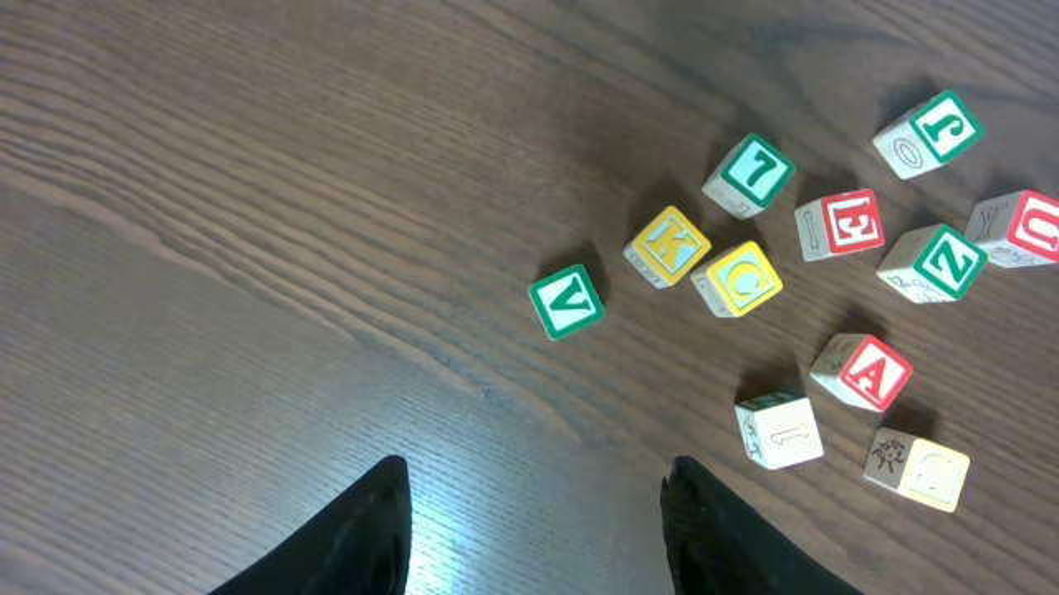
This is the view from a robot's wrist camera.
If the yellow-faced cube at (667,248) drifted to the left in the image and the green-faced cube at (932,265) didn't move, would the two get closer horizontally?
no
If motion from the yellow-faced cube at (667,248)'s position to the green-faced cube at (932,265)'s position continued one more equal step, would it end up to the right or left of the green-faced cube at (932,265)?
right
